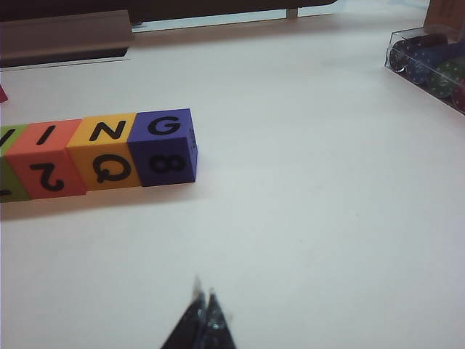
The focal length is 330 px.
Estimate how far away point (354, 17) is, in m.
0.698
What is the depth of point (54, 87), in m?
0.525
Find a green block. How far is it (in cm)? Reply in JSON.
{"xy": [11, 189], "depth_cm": 30.6}
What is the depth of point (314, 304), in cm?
21.9
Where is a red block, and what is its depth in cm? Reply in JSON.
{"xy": [39, 159], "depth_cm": 29.0}
